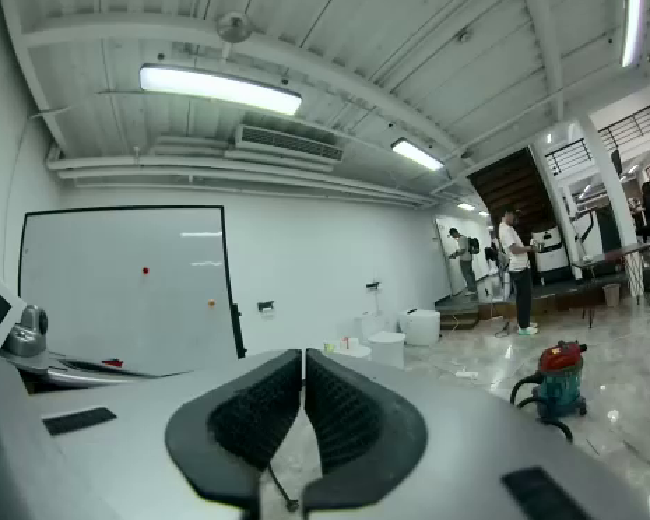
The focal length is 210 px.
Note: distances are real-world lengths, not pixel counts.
Input: Length of the straight line joining point (427,252) and point (116,259)?
Output: approx 5.20m
Input: What's the range from the camera to point (364,220)?
Output: It's about 3.65m away.
Input: Of point (427,252) and point (284,153), is the latter farther from the camera? True or false?
Output: false
Input: How far off is point (429,214) from whoever took this picture?
Output: It's 5.19m away.
Input: camera to point (264,88) distance pls
Output: 1.23m or so.
Input: Is point (116,259) at less than 2m from the camera? True or false?
Output: true
Input: What's the range from the camera to point (425,118)?
Output: Point (425,118) sits about 2.23m away.
Input: From point (364,220), how far is point (264,88)?
Output: It's about 2.72m.
